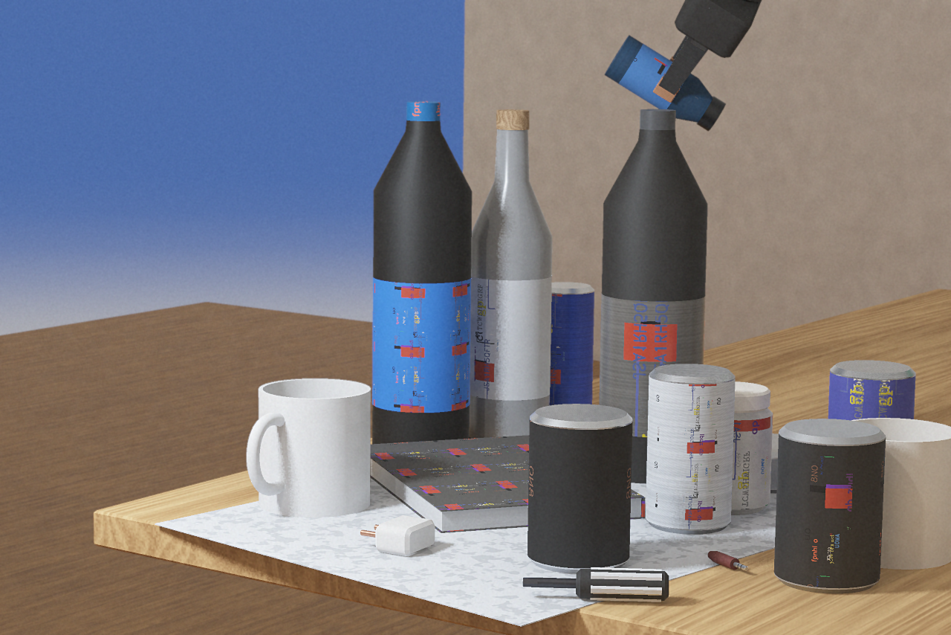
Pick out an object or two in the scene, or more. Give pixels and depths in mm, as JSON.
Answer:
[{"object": "mug", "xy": [312, 447], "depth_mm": 1674}, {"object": "book", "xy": [463, 481], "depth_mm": 1734}]

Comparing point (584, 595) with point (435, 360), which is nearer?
point (584, 595)

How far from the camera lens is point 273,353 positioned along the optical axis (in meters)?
6.94

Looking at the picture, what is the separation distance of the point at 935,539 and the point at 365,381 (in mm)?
4947

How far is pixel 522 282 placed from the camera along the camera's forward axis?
6.383ft

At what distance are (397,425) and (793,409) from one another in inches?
17.90

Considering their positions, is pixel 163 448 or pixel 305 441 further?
pixel 163 448

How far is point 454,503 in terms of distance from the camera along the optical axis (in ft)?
5.44

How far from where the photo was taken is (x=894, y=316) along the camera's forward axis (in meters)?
2.78

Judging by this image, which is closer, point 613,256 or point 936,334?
point 613,256

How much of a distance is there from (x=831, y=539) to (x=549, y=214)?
5.54 m

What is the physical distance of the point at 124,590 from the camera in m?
4.20

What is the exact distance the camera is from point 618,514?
60.24 inches

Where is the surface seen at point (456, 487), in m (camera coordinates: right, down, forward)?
(-0.015, 0.135, 1.713)

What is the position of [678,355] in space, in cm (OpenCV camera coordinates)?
(17.0, 3.2, 179.9)

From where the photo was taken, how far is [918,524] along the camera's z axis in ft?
5.09

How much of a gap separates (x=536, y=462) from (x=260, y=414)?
0.27m

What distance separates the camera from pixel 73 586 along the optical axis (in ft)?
13.86
